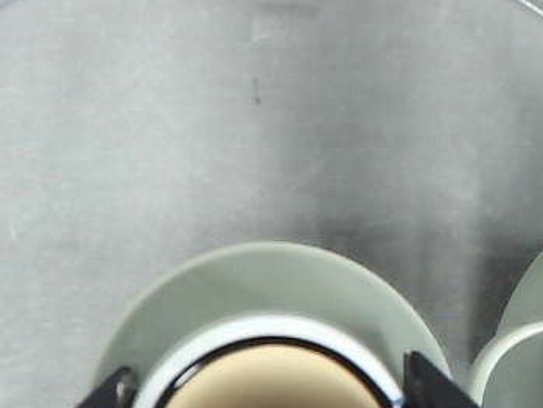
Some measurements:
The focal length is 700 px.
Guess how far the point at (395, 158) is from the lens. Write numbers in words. sixteen inches
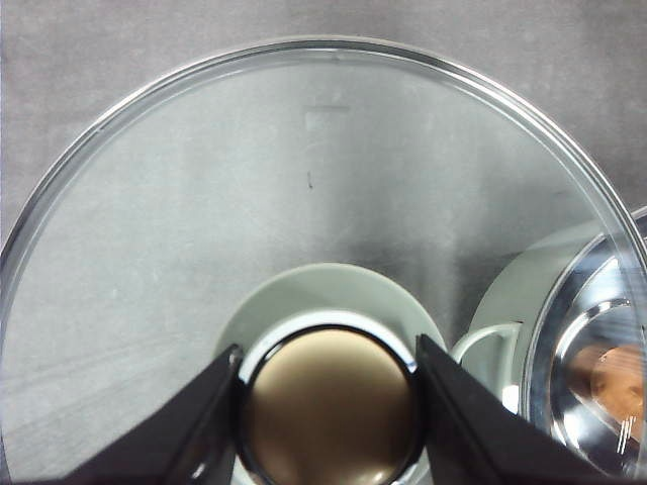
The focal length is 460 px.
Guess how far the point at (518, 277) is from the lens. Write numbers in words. thirteen inches
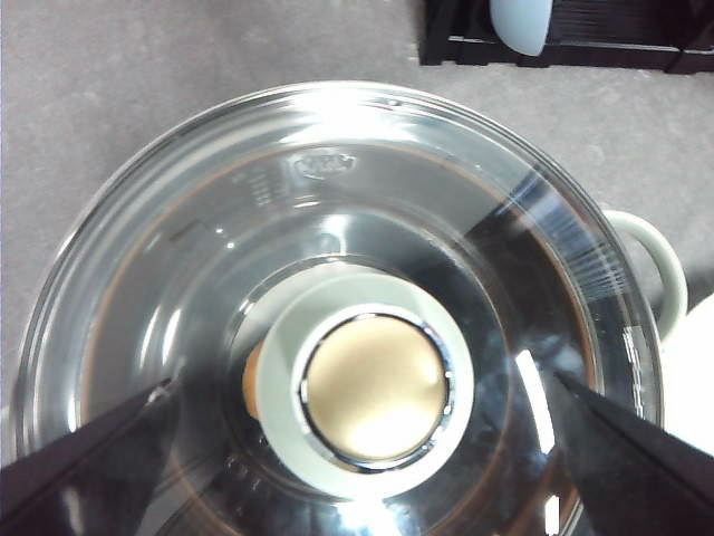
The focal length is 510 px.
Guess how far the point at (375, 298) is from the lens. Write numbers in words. six inches
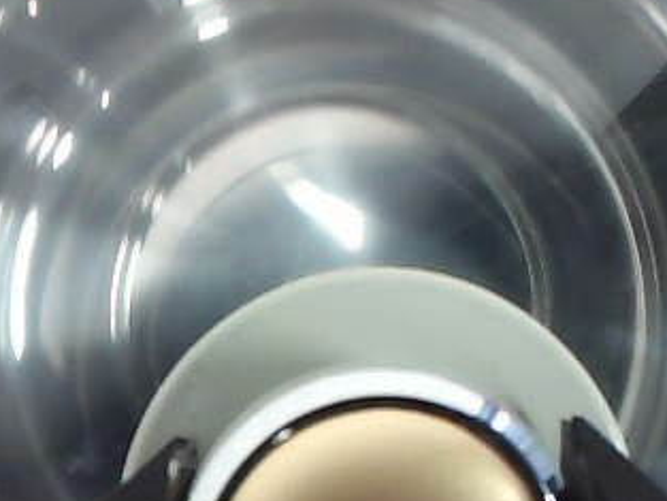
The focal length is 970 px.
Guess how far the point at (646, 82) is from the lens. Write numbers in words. ten inches
